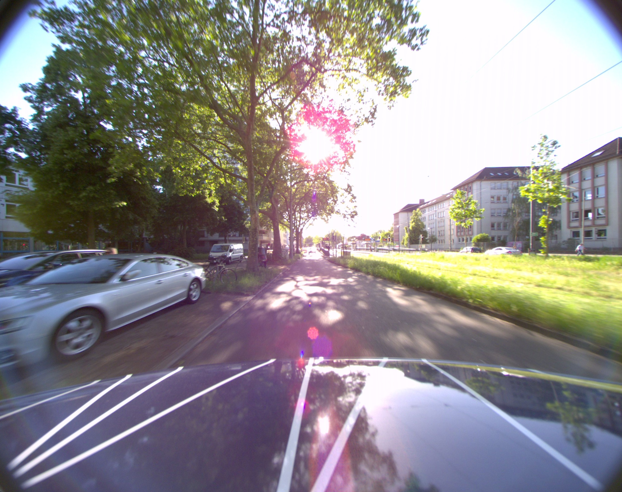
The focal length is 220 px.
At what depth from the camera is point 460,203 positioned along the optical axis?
81.3 ft

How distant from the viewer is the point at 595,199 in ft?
112

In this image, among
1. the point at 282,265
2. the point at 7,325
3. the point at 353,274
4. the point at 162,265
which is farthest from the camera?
the point at 282,265

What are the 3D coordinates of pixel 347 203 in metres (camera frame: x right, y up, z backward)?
(3.73, 4.74, -23.16)

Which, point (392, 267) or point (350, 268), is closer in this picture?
point (392, 267)

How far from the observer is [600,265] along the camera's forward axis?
1124 centimetres

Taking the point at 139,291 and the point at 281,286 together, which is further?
the point at 281,286

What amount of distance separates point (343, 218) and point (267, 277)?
1578 centimetres

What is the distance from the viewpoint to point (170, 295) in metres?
4.82

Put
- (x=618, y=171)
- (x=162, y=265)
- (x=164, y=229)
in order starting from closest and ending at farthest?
1. (x=162, y=265)
2. (x=164, y=229)
3. (x=618, y=171)

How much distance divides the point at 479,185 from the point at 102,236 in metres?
68.4

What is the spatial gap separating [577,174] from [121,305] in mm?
59220

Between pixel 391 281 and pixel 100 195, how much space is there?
60.9 feet

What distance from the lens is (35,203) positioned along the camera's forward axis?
42.3ft

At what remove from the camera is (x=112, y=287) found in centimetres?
366

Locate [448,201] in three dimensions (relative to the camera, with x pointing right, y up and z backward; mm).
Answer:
(45519, 15503, -73006)

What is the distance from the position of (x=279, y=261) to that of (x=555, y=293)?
55.1ft

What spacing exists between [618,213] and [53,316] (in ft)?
184

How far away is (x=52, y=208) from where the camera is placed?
13.4m

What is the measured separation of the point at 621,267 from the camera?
33.8ft

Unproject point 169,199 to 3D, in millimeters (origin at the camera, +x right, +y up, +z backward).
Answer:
(-16134, 5493, -24723)

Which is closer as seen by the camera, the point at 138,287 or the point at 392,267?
the point at 138,287

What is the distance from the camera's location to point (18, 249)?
28352 mm
